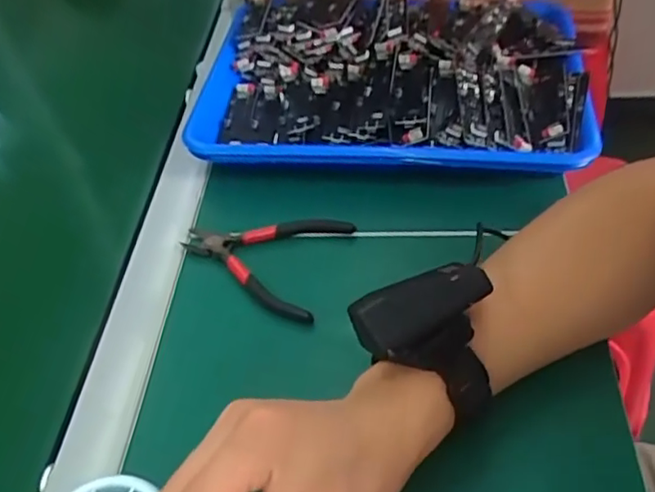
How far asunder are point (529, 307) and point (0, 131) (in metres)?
0.639

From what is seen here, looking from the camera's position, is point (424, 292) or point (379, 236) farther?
point (379, 236)

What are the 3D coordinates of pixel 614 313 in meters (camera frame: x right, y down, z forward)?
(0.172, 0.040, 0.349)

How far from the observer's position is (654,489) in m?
0.476

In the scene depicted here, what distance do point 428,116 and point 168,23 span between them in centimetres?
72.0

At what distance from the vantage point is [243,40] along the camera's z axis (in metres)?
0.594

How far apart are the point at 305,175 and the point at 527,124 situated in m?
0.183

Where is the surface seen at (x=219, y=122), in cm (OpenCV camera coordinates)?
(-9.2, -10.6, 54.1)

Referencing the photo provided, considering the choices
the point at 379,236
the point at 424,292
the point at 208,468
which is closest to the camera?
the point at 208,468

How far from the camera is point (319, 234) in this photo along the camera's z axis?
1.528ft

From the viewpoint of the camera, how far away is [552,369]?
34.5cm

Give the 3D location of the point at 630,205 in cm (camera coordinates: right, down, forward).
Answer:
(18.0, -2.4, 34.9)

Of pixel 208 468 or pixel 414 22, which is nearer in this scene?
pixel 208 468

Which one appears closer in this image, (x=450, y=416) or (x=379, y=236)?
(x=450, y=416)

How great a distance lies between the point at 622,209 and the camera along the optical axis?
1.140 feet

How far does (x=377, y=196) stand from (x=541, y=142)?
136mm

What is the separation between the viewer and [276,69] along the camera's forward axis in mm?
589

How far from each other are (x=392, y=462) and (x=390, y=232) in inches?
8.59

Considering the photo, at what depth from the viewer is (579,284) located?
1.111ft

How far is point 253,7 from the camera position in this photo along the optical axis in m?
0.649

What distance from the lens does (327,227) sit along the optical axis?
1.516 ft

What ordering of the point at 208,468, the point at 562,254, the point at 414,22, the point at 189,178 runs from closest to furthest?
the point at 208,468 < the point at 562,254 < the point at 189,178 < the point at 414,22

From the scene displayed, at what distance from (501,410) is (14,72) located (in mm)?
851
